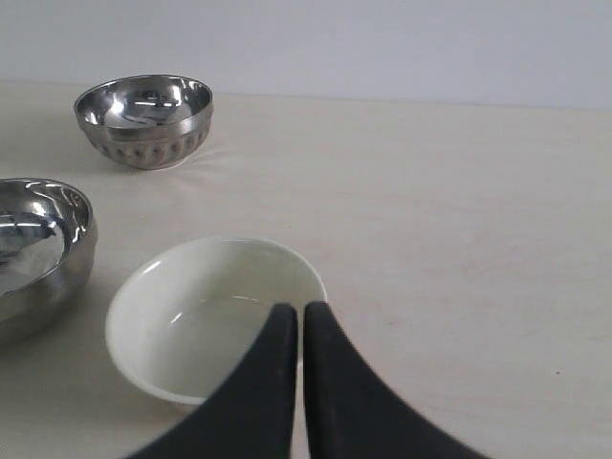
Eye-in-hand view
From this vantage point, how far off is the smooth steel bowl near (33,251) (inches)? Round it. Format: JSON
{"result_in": 14}
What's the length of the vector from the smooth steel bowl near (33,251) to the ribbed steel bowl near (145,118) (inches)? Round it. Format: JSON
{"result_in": 9}
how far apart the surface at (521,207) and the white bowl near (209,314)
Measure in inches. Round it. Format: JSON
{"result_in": 12}
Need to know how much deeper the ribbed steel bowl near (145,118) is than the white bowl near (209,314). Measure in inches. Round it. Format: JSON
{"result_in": 7}
